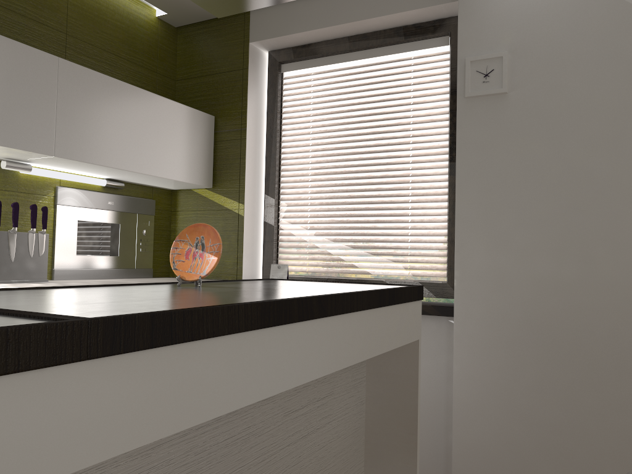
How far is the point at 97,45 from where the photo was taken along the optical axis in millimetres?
2939

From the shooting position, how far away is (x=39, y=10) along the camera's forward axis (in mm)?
2636

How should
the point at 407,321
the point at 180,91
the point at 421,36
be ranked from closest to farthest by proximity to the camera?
the point at 407,321
the point at 421,36
the point at 180,91

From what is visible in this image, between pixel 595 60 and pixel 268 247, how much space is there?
1.93 m

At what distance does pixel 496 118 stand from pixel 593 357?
42.5 inches

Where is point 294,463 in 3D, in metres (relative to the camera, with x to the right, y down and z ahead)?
(-0.06, 0.66, 1.60)

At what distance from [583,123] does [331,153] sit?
135cm

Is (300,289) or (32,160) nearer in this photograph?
(300,289)

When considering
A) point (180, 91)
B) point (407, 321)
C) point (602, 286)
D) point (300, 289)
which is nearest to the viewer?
point (300, 289)

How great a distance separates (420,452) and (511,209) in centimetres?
122

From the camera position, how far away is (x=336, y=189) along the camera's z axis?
313 centimetres

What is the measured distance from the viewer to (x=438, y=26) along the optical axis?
2836 millimetres

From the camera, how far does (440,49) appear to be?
45.0 feet

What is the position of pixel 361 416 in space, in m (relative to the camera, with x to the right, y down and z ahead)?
(0.17, 0.67, 2.03)

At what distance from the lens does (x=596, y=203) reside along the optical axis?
7.27 feet

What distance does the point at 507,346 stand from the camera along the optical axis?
2349 mm

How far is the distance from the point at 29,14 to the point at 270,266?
1.77 m

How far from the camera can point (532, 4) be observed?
2.37 metres

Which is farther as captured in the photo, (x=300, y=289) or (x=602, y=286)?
(x=602, y=286)

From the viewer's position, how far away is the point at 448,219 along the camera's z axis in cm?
276

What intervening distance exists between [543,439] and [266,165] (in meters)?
2.05

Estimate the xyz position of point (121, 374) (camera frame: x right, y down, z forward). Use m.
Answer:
(-0.27, 0.19, 0.77)
